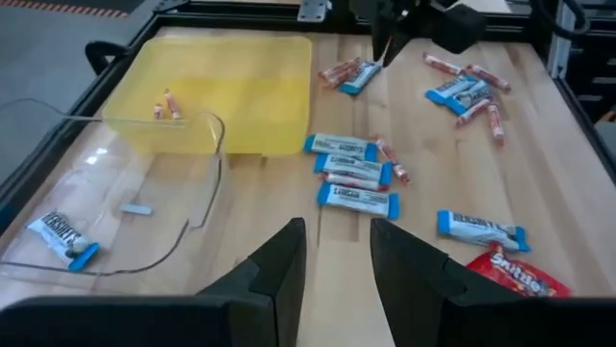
The TCP, moving up or down in the tool frame to center on the crinkly red packet at column 516, row 275, needs to go 5.5 in down.
Seen from the wrist camera, the crinkly red packet at column 516, row 275 is offset from the fingertips by 7.6 in right.
The axial distance from the jaws to the crinkly red packet at column 516, row 275 is 6.2 in.
